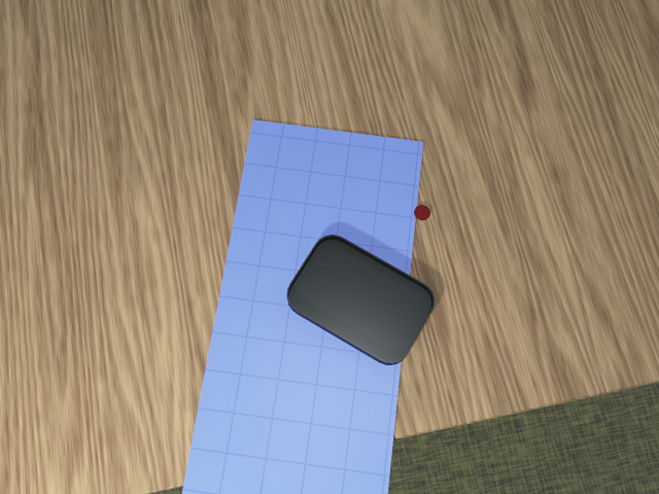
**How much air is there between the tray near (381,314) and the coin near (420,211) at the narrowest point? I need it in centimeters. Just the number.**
8

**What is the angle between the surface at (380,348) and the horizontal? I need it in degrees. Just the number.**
0

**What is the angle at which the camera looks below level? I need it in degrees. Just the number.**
71

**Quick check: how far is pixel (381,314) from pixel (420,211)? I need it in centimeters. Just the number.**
15

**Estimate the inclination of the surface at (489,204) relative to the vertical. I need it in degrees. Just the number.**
90

